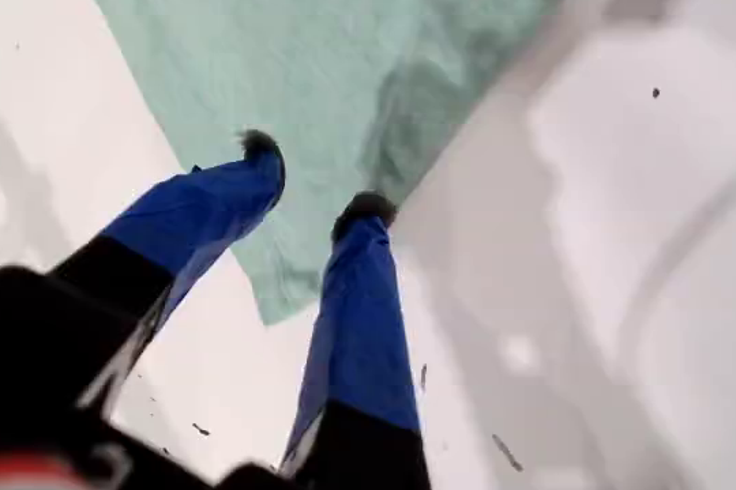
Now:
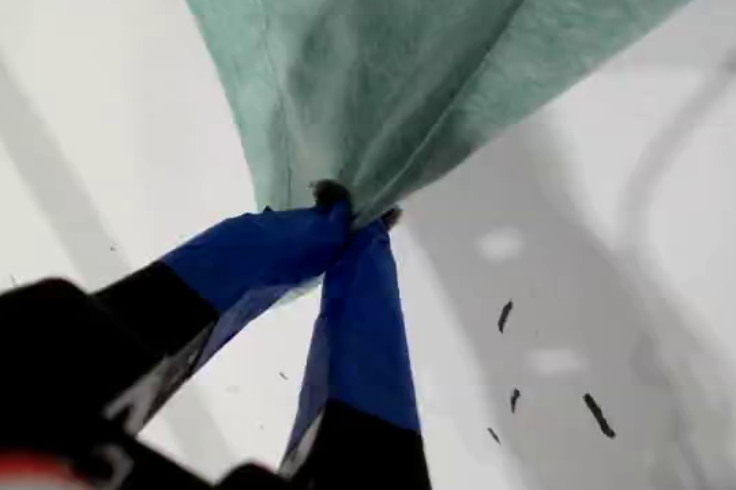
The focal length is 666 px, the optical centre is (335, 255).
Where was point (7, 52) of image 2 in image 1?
[73, 230]
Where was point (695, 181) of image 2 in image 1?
[523, 256]
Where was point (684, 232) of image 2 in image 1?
[526, 293]
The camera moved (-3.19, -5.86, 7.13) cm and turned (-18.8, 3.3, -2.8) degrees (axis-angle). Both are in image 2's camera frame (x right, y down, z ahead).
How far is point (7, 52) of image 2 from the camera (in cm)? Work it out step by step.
Match in image 1: (73, 230)
Lens distortion: small
Corrected for the turn = (73, 230) rotated by (18.8, -3.3, 2.8) degrees = (13, -19)
Shift in y = -19 − 52 = -71 px
Pixels from centre = -19 − 255 = -274 px
Depth = (focal length × move down − pixels from centre × move ahead) ÷ shift = (666 × (-5.86) − (-274) × 7.13) ÷ (-71) = (-3902.76 − (-1953.62)) ÷ (-71) = -1949.14 ÷ (-71) = 27.5 cm
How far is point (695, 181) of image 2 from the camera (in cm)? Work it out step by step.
Match in image 1: (523, 256)
Lens distortion: small
Corrected for the turn = (523, 256) rotated by (18.8, -3.3, 2.8) degrees = (496, 40)
Shift in x = 496 − 695 = -199 px
Pixels from centre = 496 − 335 = 161 px
Depth = (focal length × move right − pixels from centre × move ahead) ÷ shift = (666 × (-3.19) − 161 × 7.13) ÷ (-199) = (-2124.54 − 1147.93) ÷ (-199) = -3272.47 ÷ (-199) = 16.4 cm
